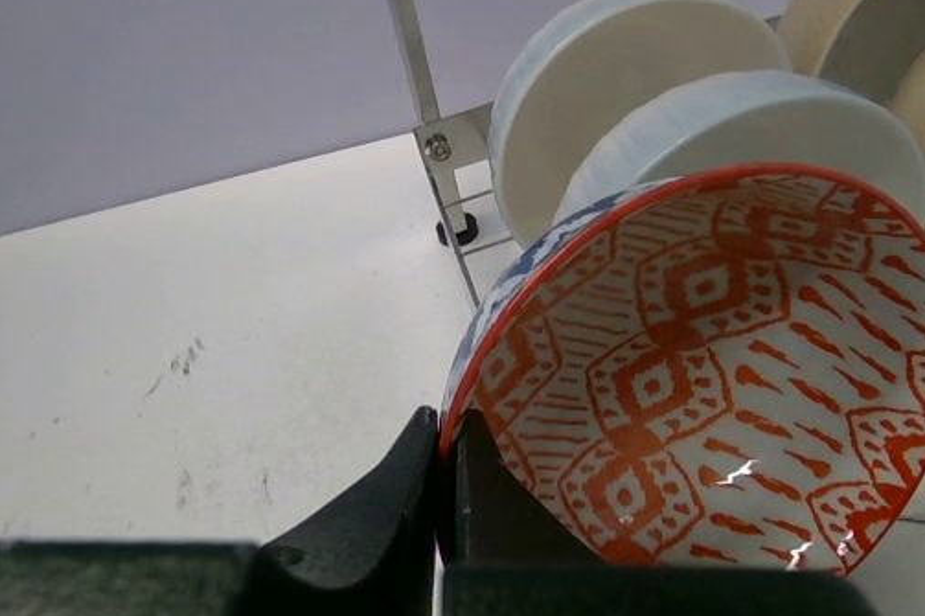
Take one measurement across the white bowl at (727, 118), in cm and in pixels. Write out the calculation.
Physical span ≈ 9.1 cm
Edge pixels: (598, 144), (917, 146)
Span in pixels = sqrt((917 - 598)^2 + (146 - 144)^2) = 319 px
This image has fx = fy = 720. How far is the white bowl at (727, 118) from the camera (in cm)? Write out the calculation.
Distance from the camera = focal length * physical span / span in pixels = 720 * 9.1 / 319 = 20.5 cm
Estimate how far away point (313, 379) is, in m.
0.354
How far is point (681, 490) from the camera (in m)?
0.183
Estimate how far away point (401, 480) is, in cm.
10.1
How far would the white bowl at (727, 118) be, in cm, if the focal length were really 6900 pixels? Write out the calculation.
Distance from the camera = focal length * physical span / span in pixels = 6900 * 9.1 / 319 = 196.8 cm
